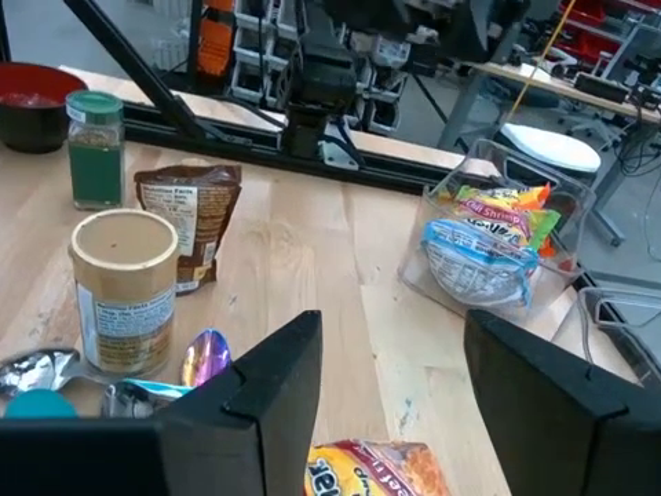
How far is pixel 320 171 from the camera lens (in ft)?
2.048

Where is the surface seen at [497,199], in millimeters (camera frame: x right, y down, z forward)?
(187, -55, 489)

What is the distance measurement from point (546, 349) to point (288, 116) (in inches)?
21.88

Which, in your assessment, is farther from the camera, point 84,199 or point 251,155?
point 251,155

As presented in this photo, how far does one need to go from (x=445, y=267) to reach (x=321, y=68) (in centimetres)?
28.7

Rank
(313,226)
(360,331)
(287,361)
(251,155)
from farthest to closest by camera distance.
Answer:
1. (251,155)
2. (313,226)
3. (360,331)
4. (287,361)

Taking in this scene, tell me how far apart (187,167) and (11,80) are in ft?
1.048

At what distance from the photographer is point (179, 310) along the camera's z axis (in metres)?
0.380

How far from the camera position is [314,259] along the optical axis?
1.580 ft

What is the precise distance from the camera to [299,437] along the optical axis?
0.080 meters

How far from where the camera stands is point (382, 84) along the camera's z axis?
7.275 ft

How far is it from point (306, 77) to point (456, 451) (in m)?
0.428

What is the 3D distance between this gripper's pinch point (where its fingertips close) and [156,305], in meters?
0.211

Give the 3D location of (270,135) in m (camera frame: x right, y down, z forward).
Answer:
(-0.085, -0.161, 0.643)

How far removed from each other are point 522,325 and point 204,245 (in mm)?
319

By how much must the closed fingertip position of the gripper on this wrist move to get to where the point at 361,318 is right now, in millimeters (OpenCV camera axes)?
(15, 49, 320)

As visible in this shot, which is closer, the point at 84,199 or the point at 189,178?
the point at 189,178

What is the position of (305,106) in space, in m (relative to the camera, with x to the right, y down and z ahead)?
(-0.032, -0.181, 0.572)

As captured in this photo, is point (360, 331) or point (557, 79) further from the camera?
point (557, 79)

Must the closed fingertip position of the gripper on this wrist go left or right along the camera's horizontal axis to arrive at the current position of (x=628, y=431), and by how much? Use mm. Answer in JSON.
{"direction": "right", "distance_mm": 21}

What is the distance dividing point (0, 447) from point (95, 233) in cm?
26.0

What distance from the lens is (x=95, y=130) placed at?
398mm

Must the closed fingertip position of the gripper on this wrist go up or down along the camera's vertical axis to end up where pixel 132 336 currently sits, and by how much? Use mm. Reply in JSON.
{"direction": "down", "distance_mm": 37}

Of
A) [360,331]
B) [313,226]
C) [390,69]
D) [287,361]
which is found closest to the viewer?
[287,361]

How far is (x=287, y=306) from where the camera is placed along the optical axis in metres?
0.415

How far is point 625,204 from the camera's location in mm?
3272

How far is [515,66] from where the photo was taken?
7.197 feet
